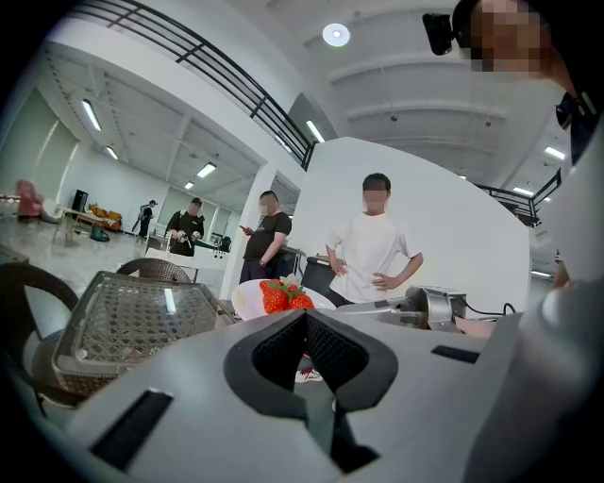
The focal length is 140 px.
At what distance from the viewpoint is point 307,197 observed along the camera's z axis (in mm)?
2685

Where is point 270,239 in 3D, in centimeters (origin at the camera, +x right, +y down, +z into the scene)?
(-30.8, -1.4, 133.3)

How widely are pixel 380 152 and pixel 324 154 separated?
1163 mm

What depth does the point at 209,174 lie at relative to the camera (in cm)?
322.6

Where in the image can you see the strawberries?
[281, 297]

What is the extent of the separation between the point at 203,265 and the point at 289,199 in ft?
10.464

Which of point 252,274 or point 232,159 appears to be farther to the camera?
point 232,159

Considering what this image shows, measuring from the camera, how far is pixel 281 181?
2.751 meters

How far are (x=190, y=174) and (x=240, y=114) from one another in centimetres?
300.8

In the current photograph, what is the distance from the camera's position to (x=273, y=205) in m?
1.415

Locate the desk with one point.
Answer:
(133, 322)

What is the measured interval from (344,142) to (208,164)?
276.2 cm

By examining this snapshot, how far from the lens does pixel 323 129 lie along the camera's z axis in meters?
4.013

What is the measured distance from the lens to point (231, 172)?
3.072m

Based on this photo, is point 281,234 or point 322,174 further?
point 322,174

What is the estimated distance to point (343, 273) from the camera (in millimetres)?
862

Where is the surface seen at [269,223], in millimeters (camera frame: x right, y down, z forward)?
(-328, -173, 1374)

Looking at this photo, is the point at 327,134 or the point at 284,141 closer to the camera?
the point at 284,141

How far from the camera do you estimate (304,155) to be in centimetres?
296.5

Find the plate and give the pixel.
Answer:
(247, 301)
